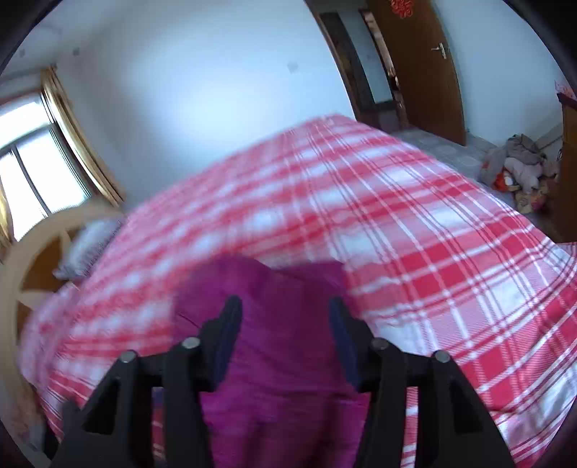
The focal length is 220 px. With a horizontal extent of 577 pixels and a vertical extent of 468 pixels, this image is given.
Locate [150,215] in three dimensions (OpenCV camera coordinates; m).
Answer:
(-0.735, -0.170, 1.087)

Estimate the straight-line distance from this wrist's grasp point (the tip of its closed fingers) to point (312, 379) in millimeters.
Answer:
130

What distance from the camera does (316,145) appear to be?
0.775 m

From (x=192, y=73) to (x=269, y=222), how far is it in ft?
7.020

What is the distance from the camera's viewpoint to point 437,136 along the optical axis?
1751 mm

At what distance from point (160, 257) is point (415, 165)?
29.93 inches

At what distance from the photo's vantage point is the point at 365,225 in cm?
36.5

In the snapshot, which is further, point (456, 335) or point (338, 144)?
point (338, 144)

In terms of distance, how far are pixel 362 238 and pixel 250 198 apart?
1.288 ft

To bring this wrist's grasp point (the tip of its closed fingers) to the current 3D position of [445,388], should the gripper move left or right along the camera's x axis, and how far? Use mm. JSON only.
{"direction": "right", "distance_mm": 52}

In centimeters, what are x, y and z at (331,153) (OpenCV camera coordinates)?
(16.4, -29.8, 66.4)

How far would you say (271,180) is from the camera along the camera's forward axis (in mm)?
688

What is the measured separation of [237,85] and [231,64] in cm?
24.3

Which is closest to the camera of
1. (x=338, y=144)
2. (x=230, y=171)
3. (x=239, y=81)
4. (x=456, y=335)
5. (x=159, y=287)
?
(x=456, y=335)

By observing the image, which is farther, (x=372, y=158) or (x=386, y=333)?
(x=372, y=158)

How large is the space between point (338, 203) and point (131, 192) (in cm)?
248.6

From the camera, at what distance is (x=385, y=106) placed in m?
3.094

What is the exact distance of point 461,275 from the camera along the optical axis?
0.714 ft

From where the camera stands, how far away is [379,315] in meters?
0.241

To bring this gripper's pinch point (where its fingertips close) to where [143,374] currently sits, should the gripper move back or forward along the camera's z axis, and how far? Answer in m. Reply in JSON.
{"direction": "back", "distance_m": 0.072}

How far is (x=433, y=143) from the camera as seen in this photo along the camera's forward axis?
5.543 feet

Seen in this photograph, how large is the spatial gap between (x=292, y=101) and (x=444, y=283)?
2.214m

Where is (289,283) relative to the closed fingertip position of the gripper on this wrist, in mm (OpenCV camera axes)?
(10, 19, 189)

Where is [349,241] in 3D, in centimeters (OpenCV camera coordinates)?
(11.3, -0.6, 35.3)

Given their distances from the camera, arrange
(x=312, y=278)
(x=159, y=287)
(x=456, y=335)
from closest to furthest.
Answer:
(x=456, y=335)
(x=312, y=278)
(x=159, y=287)

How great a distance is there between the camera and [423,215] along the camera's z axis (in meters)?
0.321

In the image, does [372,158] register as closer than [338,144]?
Yes
